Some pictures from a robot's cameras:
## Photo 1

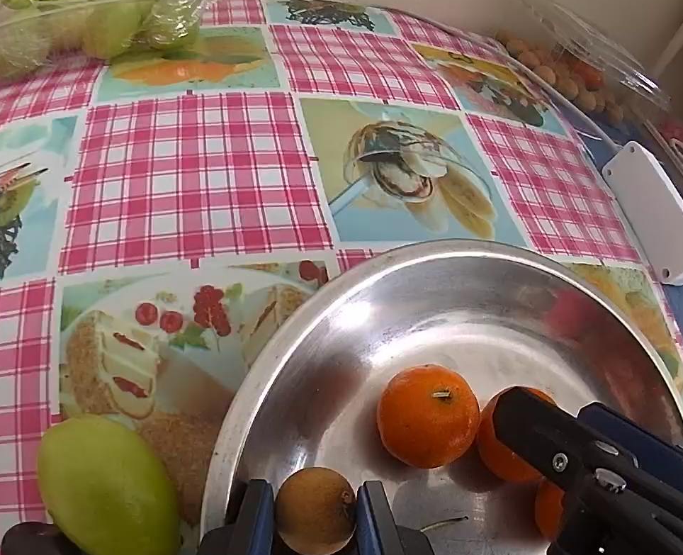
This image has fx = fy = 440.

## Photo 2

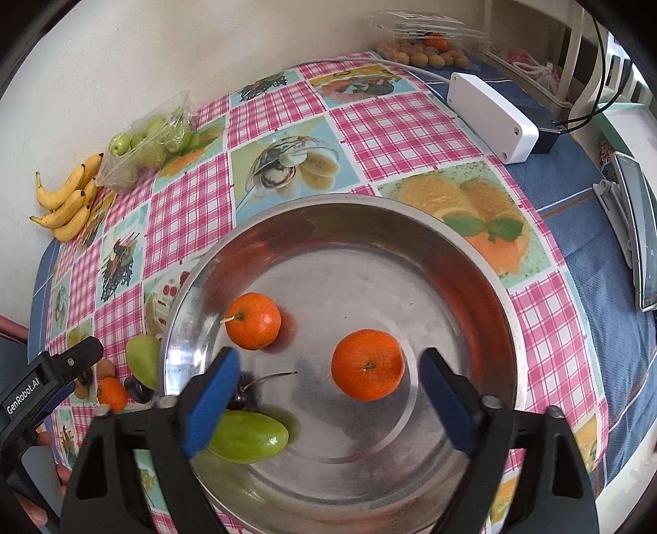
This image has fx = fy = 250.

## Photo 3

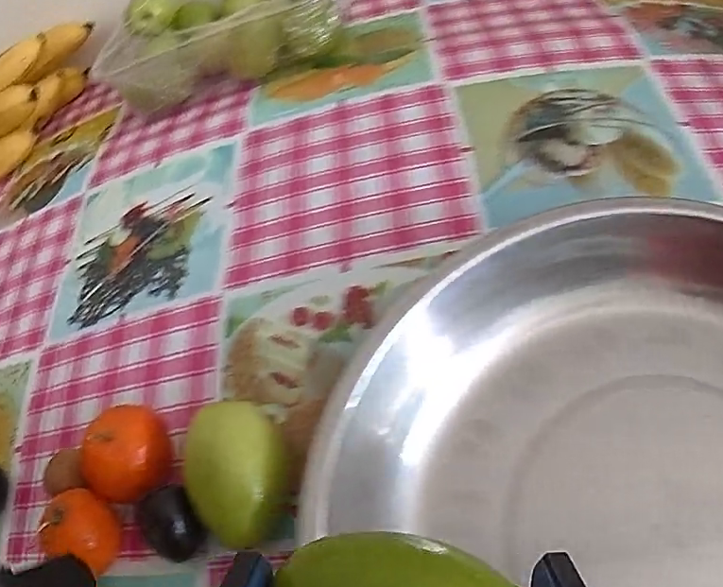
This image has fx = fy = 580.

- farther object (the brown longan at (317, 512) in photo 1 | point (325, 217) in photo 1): Point (325, 217) in photo 1.
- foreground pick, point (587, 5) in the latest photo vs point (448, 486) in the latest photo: Point (448, 486) in the latest photo.
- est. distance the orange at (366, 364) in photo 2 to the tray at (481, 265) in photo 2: 3.3in.
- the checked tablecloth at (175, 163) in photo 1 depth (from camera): 8.1in.
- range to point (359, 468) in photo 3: 7.1in.
